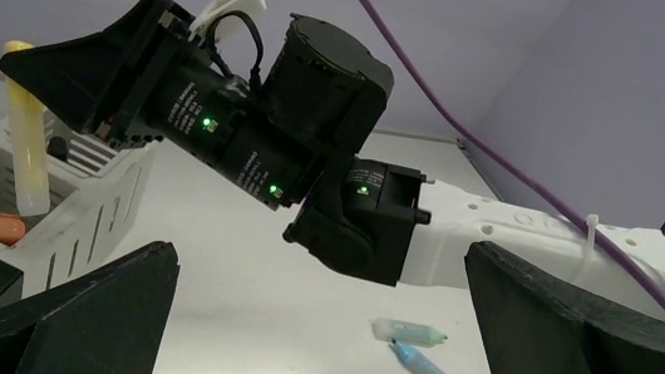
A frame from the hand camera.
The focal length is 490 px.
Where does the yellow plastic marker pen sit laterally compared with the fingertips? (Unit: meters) 0.200 m left.
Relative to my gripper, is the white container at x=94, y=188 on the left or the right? Left.
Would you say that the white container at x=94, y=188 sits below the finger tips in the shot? No.
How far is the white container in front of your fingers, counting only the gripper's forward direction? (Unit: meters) 0.171 m.
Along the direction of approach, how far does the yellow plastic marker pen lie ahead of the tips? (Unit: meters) 0.164 m.
